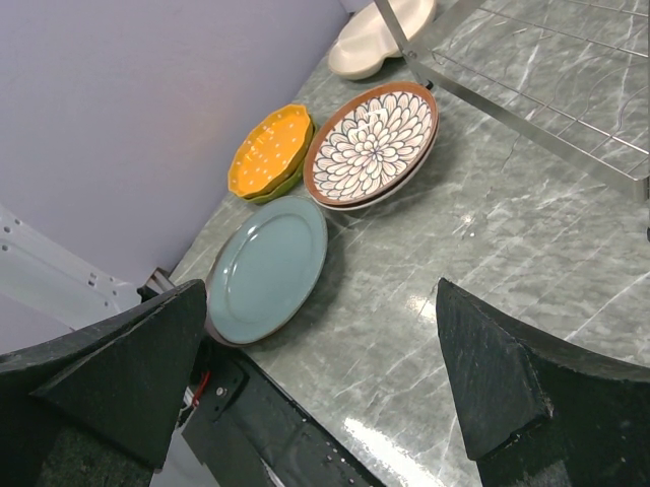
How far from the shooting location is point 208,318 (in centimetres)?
57.0

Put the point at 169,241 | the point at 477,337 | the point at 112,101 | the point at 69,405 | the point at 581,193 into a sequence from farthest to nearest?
the point at 169,241, the point at 112,101, the point at 581,193, the point at 477,337, the point at 69,405

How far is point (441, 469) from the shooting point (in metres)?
0.333

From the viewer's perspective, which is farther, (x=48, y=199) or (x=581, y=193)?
(x=48, y=199)

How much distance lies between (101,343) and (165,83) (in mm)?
735

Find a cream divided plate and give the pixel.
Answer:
(382, 37)

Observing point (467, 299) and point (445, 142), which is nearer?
point (467, 299)

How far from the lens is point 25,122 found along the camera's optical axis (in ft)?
1.954

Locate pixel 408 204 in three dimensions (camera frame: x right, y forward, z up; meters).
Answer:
(0.095, 0.501, 0.047)

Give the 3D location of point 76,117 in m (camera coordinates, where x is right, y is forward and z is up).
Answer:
(-0.413, 0.636, 0.201)

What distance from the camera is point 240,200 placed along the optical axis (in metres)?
0.747

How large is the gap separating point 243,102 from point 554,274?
671mm

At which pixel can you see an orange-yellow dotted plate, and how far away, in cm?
[270, 148], 72.6 cm

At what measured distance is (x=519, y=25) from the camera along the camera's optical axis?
54.9 centimetres

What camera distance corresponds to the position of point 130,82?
2.203ft

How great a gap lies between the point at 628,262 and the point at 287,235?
394 millimetres

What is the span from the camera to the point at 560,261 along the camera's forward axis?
1.188 ft

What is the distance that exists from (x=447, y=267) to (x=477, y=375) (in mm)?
334

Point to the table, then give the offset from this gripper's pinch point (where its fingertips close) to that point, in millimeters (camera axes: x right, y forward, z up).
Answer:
(323, 294), offset (-7, 358, -49)

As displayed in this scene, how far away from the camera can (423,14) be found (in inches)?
25.85
